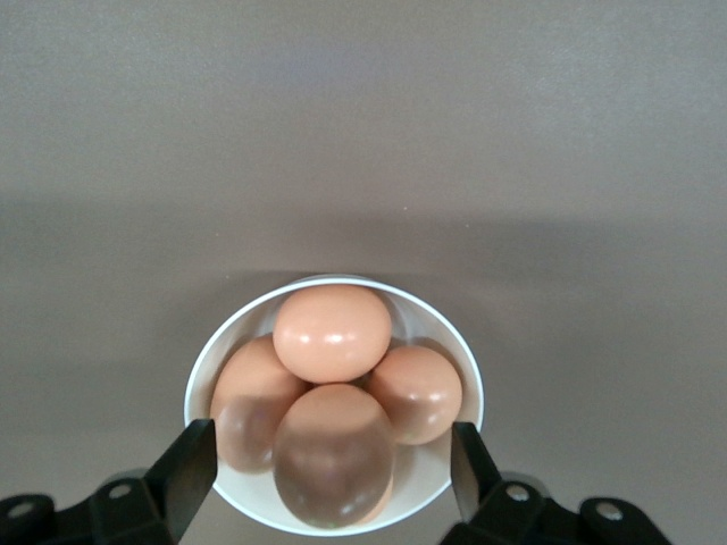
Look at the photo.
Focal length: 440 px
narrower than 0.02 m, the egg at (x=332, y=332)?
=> nope
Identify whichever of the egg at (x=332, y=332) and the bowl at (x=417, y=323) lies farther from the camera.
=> the bowl
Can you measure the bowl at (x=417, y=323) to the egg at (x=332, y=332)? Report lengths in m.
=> 0.05 m
